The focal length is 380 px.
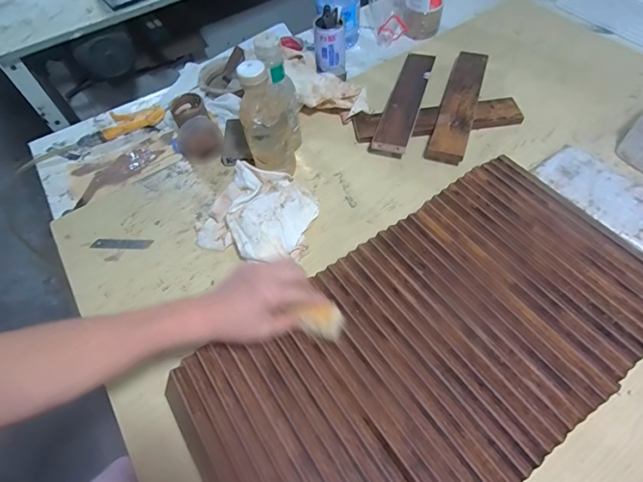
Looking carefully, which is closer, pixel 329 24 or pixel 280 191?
pixel 280 191

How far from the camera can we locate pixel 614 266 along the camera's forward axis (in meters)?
0.489

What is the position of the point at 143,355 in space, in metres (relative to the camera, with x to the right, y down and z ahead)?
(-0.172, 0.111, 0.364)

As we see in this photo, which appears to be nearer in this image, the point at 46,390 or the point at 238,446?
the point at 46,390

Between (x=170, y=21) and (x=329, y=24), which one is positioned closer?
(x=329, y=24)

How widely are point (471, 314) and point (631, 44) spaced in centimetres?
83.2

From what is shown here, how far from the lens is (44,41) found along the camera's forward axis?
0.961 meters

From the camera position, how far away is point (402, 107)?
71.0 cm

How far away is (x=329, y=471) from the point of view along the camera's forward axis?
38.4 cm

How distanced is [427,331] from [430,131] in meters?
0.403

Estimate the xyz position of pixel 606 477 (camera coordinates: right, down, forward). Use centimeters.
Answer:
(31.6, 26.3, 41.8)

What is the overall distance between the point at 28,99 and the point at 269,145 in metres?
0.938

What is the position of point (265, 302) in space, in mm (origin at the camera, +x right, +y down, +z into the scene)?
(-59, 65, 398)

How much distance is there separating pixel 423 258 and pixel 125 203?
513mm

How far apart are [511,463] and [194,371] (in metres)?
0.358

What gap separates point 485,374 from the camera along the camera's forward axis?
0.428m

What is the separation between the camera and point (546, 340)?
0.444 meters

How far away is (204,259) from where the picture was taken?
59.7cm

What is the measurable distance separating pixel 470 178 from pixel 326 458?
0.436 m

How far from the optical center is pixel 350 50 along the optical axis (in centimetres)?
90.4

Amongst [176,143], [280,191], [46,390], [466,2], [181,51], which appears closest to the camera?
[46,390]

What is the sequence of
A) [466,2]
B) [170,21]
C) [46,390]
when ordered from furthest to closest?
[170,21] > [466,2] > [46,390]

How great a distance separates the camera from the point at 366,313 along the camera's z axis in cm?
47.5
